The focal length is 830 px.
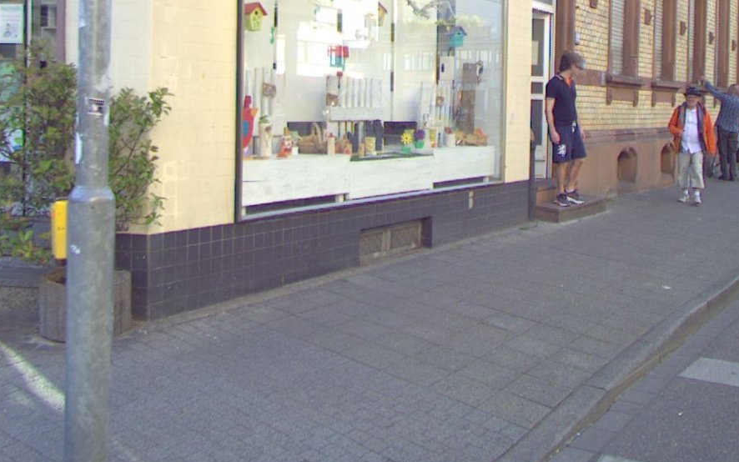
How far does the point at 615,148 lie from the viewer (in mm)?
11947

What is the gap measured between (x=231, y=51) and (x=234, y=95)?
0.43m

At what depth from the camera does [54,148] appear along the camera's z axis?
451 centimetres

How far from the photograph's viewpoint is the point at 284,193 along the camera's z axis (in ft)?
19.6

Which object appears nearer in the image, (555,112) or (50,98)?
(50,98)

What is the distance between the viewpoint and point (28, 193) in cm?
469

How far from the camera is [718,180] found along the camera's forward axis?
49.6 ft

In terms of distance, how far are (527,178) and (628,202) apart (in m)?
2.68

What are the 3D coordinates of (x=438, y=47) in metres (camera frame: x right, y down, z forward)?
(0.79, -2.01, 9.36)

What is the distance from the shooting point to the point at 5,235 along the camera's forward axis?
5422 mm

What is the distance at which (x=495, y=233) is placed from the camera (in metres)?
8.39

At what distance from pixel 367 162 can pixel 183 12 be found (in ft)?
7.49

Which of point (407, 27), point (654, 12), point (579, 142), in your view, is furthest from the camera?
point (654, 12)

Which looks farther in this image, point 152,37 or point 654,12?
point 654,12

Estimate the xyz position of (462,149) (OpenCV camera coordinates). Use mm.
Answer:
(920, -773, 8148)

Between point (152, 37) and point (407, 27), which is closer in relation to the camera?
point (152, 37)

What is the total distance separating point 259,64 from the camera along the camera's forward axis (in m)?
6.45

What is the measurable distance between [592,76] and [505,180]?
3250 millimetres

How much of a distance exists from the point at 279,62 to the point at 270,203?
1.35 m

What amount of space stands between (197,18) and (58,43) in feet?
2.78

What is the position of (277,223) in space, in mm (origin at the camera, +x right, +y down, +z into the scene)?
(-653, -58, 5874)

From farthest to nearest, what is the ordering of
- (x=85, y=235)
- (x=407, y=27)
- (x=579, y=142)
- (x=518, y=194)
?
(x=579, y=142)
(x=518, y=194)
(x=407, y=27)
(x=85, y=235)

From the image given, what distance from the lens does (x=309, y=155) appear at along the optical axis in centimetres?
620
